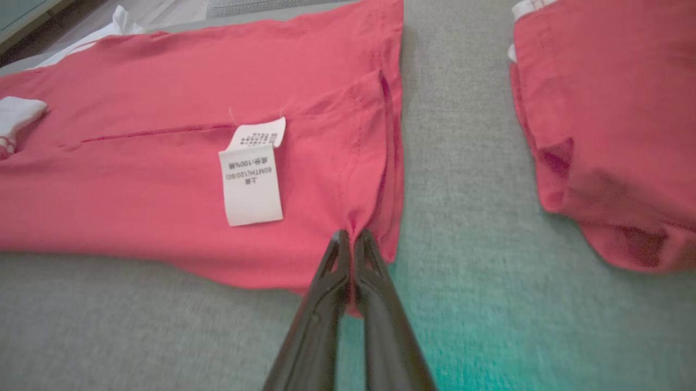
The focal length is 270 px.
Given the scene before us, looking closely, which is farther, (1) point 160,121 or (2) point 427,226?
(1) point 160,121

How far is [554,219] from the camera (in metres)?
0.11

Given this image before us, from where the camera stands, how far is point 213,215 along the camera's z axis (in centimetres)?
12.5

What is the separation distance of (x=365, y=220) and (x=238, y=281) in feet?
0.19

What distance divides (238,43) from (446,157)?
0.20m

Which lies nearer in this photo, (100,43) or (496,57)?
(496,57)

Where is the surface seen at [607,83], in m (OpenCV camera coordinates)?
(0.113, -0.059, 0.112)

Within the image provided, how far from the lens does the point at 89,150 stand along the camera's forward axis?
0.16m

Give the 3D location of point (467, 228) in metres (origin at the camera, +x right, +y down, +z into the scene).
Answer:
(0.049, 0.005, 0.111)

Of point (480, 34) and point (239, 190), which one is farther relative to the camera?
point (480, 34)

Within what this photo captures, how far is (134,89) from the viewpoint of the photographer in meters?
0.20

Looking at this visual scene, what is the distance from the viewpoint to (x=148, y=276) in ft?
0.40

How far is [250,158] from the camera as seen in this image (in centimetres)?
11.7

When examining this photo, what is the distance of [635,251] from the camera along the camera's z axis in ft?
0.30

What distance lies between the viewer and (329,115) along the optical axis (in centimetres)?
14.3

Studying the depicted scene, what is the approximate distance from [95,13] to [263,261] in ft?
8.90

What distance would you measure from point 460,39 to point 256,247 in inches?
7.58
